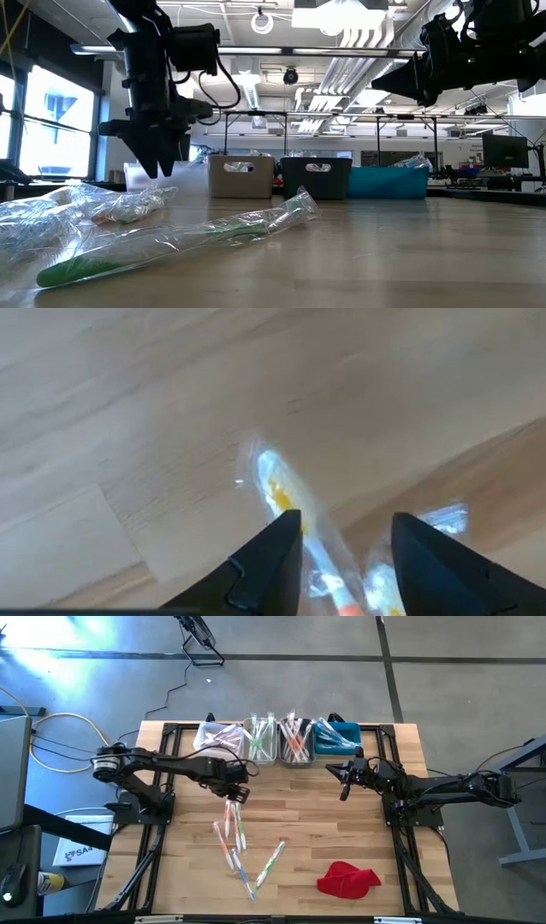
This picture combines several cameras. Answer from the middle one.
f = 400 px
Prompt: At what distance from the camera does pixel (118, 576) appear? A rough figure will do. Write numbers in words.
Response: fifteen centimetres

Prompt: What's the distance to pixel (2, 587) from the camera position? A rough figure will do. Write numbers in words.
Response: fifteen centimetres

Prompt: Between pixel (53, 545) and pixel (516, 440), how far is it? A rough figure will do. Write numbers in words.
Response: seventeen centimetres

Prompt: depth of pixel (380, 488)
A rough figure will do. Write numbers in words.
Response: fourteen centimetres

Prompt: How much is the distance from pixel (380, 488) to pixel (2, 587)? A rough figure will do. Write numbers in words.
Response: fourteen centimetres

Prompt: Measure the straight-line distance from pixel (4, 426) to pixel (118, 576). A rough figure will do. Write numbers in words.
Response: six centimetres

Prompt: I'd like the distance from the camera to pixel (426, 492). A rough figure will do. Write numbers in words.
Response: fourteen centimetres

